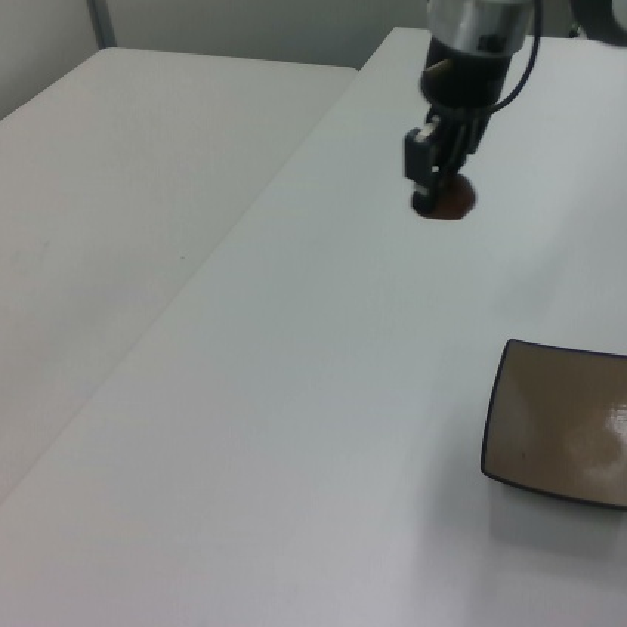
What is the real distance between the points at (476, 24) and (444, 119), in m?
0.097
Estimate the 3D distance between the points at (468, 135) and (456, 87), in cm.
8.1
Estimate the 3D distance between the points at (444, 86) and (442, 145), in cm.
6.5
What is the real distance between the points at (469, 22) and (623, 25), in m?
0.136
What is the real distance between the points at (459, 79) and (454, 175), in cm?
13.9
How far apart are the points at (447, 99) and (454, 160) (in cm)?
10.7
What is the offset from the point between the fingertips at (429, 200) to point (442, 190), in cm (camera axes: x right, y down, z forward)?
1.5, -1.1, 0.9
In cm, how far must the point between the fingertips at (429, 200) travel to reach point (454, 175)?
3.6
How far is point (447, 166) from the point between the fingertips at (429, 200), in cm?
3.9
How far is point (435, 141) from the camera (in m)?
0.846
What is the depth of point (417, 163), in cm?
83.2
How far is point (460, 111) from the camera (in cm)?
83.7
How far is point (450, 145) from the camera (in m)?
0.846
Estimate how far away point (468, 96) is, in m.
0.802
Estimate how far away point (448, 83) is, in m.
0.800
